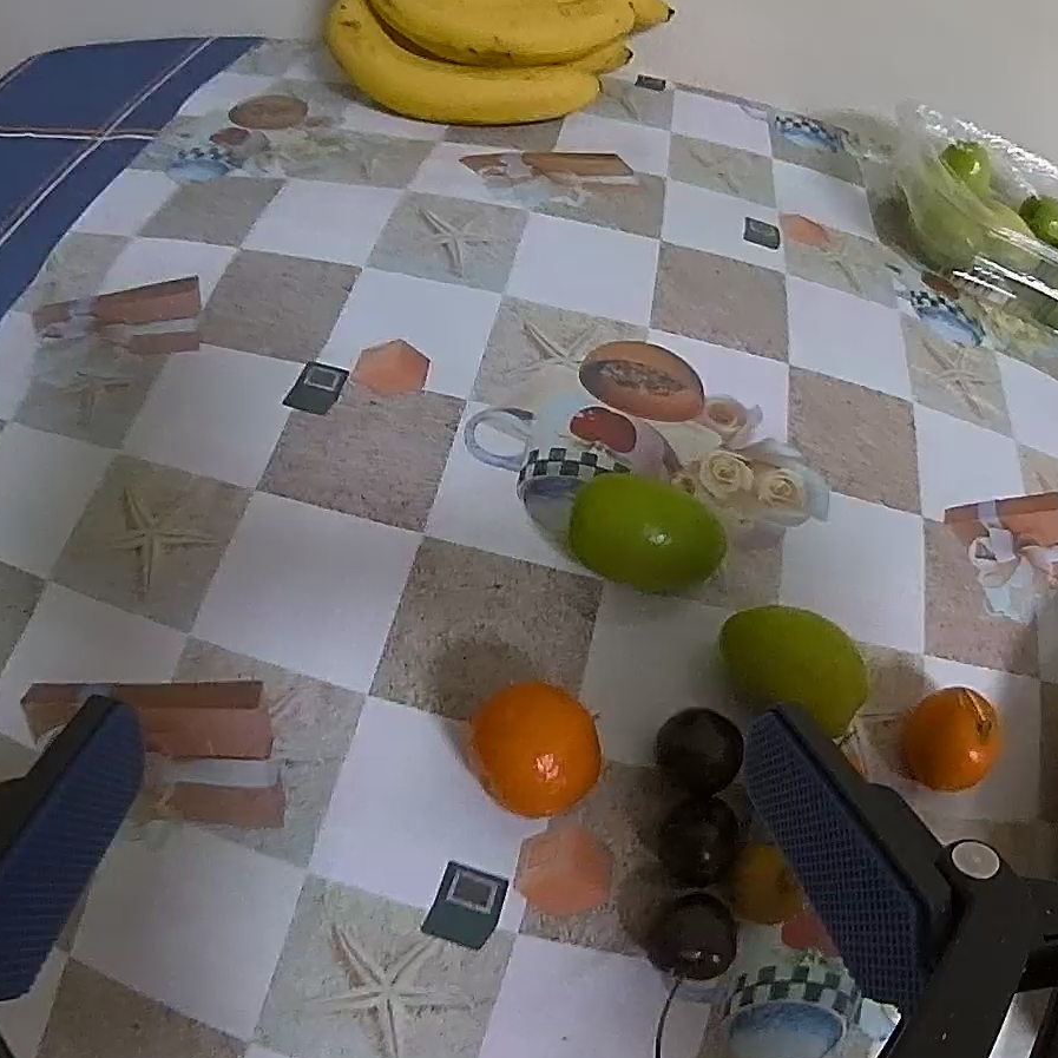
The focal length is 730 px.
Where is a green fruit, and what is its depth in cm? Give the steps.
Pixel: (645, 534)
Opposite edges: (631, 585), (663, 483)
Span in pixels = √((663 - 631)² + (585 - 483)²) = 107 px
Real span ≈ 3.5 cm
Distance from the camera = focal length × real span / span in pixels = 730 × 3.5 / 107 = 23.9 cm
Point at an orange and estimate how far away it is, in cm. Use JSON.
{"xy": [533, 737], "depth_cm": 18.9}
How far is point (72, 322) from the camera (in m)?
0.321
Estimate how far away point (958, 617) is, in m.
0.236
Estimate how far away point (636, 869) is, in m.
0.199
